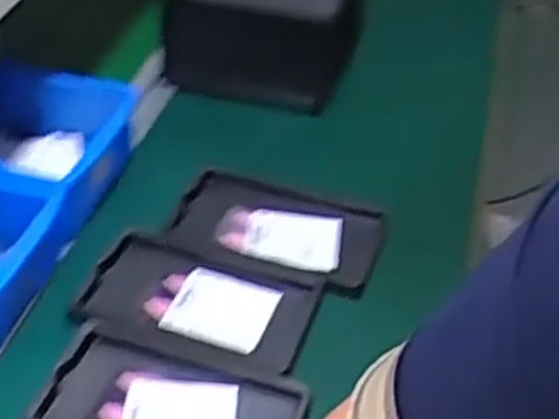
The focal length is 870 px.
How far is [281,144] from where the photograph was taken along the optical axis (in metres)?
1.058

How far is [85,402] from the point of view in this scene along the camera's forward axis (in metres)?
0.548

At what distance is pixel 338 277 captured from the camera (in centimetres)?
63.3

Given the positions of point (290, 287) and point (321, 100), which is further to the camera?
point (321, 100)

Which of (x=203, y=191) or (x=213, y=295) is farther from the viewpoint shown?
(x=203, y=191)

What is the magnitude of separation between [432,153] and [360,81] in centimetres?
20.2

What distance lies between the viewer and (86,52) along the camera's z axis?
1.121m

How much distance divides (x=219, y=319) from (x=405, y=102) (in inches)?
21.96

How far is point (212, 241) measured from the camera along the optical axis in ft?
2.194

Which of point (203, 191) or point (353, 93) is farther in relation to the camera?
point (353, 93)

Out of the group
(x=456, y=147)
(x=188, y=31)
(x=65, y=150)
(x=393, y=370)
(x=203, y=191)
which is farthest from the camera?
(x=456, y=147)

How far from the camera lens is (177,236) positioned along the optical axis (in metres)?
0.658

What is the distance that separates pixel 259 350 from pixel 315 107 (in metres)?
0.307

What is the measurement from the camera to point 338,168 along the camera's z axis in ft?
3.700

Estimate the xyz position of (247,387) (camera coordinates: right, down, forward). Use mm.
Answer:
(-20, 113, 556)

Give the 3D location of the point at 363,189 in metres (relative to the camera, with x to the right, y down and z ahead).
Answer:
(0.112, -0.026, 1.172)

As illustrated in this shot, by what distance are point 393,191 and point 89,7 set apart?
465 millimetres

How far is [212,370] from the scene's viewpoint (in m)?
0.568

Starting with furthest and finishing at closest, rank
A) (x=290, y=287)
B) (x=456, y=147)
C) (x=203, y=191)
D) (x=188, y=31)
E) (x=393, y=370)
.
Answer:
1. (x=456, y=147)
2. (x=188, y=31)
3. (x=203, y=191)
4. (x=290, y=287)
5. (x=393, y=370)

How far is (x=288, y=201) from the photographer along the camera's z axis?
2.278 ft

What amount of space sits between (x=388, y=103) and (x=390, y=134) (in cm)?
5.8

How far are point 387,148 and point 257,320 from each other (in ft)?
1.875

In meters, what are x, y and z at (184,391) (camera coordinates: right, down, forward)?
(-0.061, 0.116, 0.556)
